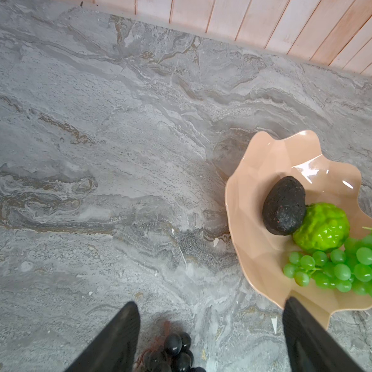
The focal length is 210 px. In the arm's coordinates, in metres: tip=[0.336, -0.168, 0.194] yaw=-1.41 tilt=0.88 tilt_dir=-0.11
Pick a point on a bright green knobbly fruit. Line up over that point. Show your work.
Bright green knobbly fruit: at (321, 226)
Where the gripper would land: (163, 292)
Offset right in the image ≈ 0.192 m
Offset up in the image ≈ 0.072 m
Image right, in the arm's axes = (cos(yaw), sin(yaw)) = (cos(-1.41), sin(-1.41)) = (0.160, -0.987)
Image up, in the arm's axes = (-sin(yaw), cos(yaw)) = (0.987, 0.160)
Move = offset right × image right + offset up × image up = 0.192 × (0.160, -0.987) + 0.072 × (0.987, 0.160) = (0.102, -0.178) m
Target = tip + move = (0.336, -0.168) + (0.102, -0.178) = (0.438, -0.346) m
Distance to move = √(0.102² + (-0.178)²) = 0.205 m
Lined up before the move (within 0.02 m)? 0.205 ≥ 0.02, so no
